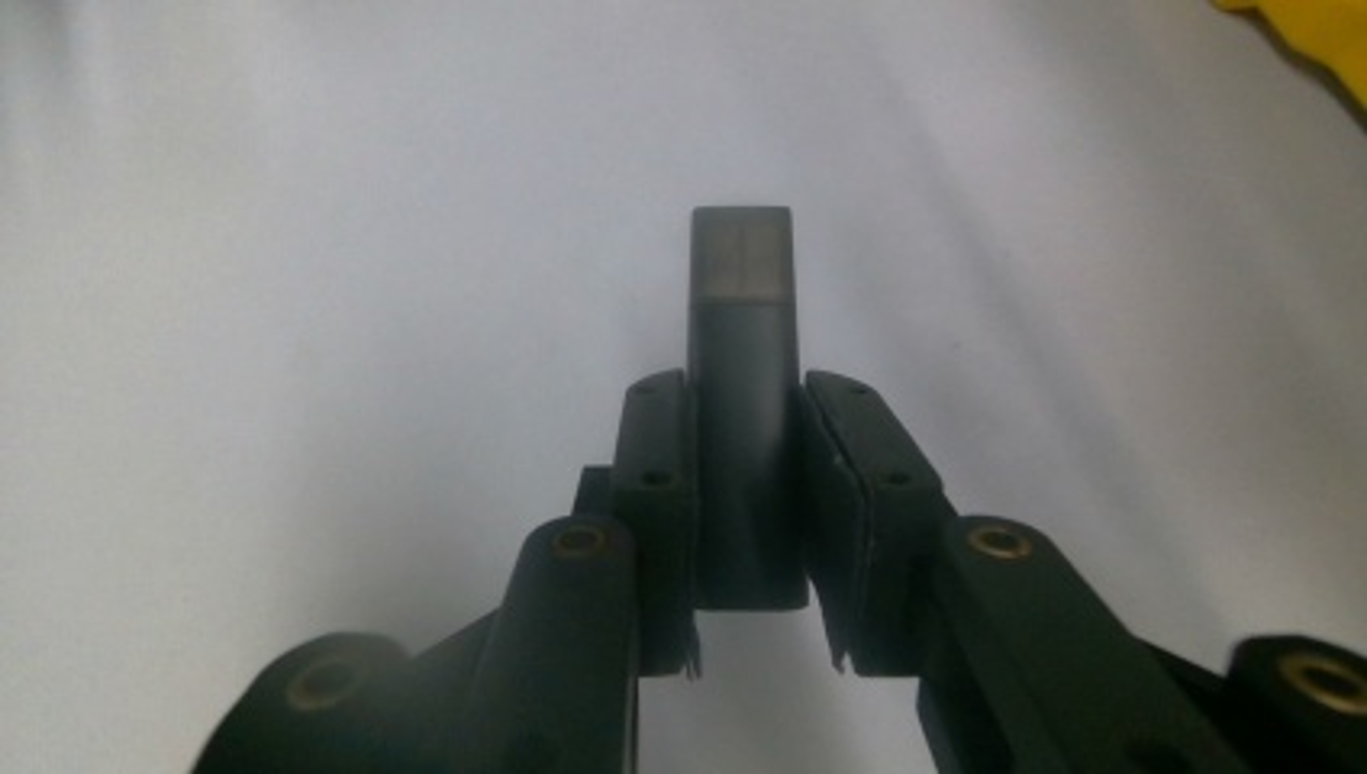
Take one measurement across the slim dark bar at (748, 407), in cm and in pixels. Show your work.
True size ≈ 1.3 cm
Opposite edges: (698, 409), (795, 406)
Size in pixels = √((795 - 698)² + (409 - 406)²) = 97 px
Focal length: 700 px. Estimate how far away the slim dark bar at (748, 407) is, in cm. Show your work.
Depth = focal length · true size / size in pixels = 700 · 1.3 / 97 = 9.4 cm
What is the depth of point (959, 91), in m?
0.187
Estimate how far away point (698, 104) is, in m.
0.193
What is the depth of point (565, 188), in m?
0.187
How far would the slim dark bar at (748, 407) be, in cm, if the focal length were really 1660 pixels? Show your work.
Depth = focal length · true size / size in pixels = 1660 · 1.3 / 97 = 22.2 cm
